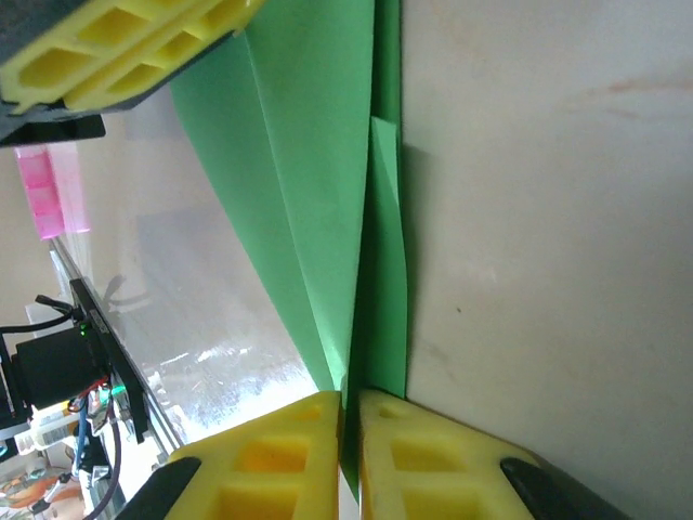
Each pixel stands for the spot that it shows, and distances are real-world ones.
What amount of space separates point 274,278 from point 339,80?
55 millimetres

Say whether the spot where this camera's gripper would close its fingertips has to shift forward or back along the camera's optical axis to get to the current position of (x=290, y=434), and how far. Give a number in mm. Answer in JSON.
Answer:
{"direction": "back", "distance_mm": 22}

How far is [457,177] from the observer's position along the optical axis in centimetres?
6.3

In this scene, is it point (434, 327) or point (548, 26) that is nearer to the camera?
point (548, 26)

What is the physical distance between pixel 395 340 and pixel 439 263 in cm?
2.0

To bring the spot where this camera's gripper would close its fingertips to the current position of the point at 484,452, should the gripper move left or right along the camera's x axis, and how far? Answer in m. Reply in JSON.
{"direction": "right", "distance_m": 0.020}

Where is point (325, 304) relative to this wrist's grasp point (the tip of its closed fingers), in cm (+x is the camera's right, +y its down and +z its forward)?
(-0.6, -2.4, 0.1)

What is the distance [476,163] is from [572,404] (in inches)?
1.42

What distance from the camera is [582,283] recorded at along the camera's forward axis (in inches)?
2.09

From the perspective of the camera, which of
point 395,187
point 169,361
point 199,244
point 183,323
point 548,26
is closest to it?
point 548,26

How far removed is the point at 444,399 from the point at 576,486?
24 mm

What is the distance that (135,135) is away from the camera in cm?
18.1

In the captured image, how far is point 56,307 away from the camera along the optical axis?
1.426ft

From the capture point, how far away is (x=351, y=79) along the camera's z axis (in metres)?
0.072

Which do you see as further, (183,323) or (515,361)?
(183,323)

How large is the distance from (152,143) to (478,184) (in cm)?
14.6

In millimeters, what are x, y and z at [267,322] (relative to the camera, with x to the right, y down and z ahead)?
(-23, 18, 126)

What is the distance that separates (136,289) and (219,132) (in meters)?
0.168

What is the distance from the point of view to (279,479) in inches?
2.33

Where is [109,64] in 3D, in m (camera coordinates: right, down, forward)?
(-0.039, -0.033, 0.071)

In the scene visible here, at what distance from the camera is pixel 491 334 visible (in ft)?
0.215

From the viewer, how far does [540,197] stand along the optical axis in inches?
2.15

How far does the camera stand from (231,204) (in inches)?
4.84

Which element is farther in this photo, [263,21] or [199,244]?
[199,244]

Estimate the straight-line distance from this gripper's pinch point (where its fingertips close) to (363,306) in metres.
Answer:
0.025

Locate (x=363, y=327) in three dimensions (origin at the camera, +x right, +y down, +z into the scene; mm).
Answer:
(4, 14, 88)

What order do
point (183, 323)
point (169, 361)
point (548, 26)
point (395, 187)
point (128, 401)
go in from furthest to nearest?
point (128, 401) → point (169, 361) → point (183, 323) → point (395, 187) → point (548, 26)
